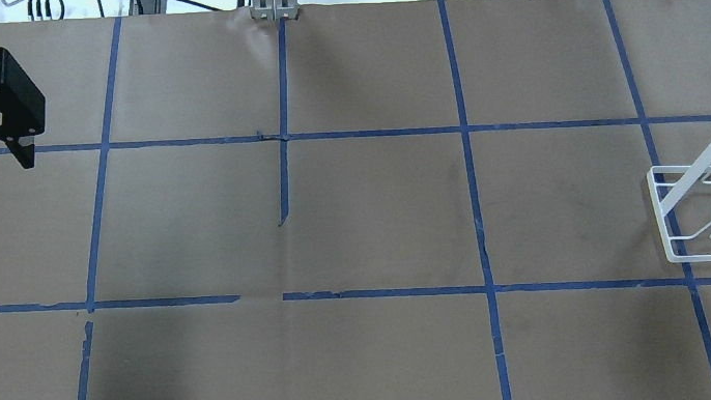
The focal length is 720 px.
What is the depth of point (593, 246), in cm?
89.3
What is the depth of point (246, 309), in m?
0.877
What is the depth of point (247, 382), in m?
0.841
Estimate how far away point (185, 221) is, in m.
0.939
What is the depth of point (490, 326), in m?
0.855
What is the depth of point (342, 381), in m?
0.833
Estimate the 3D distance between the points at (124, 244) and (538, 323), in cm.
51.8
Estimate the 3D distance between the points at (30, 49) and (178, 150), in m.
0.303
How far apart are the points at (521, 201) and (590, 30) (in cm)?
31.5
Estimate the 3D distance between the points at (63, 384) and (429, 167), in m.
0.537
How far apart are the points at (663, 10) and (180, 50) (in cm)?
69.6
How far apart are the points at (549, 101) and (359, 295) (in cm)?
39.7
